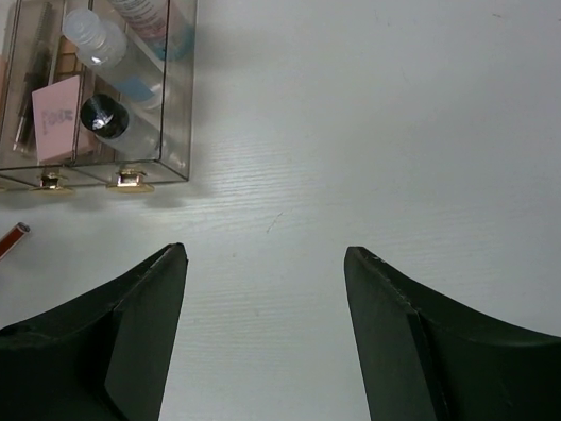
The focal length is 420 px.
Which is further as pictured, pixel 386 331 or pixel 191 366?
pixel 191 366

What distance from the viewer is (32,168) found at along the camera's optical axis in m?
0.338

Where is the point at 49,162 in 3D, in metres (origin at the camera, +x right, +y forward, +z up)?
(-0.212, 0.371, 0.044)

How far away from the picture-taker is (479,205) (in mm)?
327

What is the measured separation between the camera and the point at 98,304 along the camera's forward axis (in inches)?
3.58

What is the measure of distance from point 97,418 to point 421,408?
0.195ft

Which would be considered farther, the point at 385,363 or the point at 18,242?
the point at 18,242

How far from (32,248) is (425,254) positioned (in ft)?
1.177

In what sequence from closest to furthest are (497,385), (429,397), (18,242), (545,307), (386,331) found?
(497,385) < (429,397) < (386,331) < (545,307) < (18,242)

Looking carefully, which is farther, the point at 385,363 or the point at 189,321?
the point at 189,321

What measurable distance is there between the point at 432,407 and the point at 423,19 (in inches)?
14.41

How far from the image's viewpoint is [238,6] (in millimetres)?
401

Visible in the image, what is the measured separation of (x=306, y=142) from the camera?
362 millimetres

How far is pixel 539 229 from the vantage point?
0.316 metres

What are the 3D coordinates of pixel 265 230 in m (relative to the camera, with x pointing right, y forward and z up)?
(-0.013, 0.356, -0.016)

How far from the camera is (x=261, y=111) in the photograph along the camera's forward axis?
1.233 ft

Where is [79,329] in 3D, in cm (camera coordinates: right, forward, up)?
(-3.6, 7.5, -2.1)

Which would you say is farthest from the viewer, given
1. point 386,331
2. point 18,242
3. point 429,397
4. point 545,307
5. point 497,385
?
point 18,242

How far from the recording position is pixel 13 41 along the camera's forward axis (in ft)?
1.269

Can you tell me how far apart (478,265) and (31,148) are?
42.9 cm

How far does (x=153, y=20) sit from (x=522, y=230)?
338mm

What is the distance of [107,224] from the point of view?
15.14 inches

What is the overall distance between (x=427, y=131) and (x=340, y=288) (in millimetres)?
146
